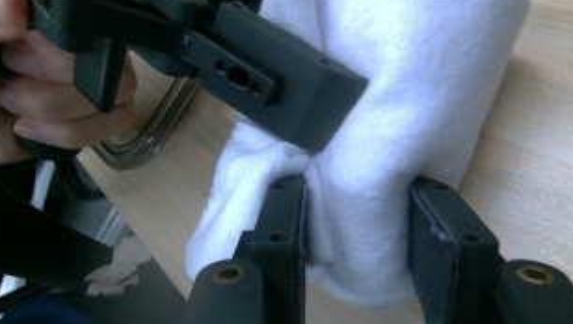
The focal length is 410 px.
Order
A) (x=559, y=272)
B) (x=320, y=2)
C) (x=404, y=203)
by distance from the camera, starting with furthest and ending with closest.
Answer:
(x=320, y=2) > (x=404, y=203) > (x=559, y=272)

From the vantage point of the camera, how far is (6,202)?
40.9cm

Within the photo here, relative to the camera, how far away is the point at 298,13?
0.11 meters

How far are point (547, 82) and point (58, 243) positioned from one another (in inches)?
18.60

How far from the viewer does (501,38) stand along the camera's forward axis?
0.09 m

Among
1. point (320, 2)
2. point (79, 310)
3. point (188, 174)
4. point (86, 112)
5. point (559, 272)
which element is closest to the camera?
point (559, 272)

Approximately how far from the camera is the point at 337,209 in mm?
101

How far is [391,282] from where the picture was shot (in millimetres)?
90

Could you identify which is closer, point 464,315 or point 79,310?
point 464,315

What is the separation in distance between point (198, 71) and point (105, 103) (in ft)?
0.10

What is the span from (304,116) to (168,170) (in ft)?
0.39

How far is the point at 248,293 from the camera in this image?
2.48 inches

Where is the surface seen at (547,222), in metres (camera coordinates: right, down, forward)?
(0.067, 0.016, 0.098)

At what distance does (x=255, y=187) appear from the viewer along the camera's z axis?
3.86 inches

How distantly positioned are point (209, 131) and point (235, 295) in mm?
138

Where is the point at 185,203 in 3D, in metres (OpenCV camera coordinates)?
(-0.045, 0.019, 0.185)

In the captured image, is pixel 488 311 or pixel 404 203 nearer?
pixel 488 311

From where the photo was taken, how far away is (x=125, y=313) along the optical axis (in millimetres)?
274

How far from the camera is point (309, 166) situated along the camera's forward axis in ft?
0.34

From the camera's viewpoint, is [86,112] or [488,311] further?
[86,112]

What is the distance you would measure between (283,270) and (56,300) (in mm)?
294

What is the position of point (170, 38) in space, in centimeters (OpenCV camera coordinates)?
(-2.8, -3.0, 10.3)
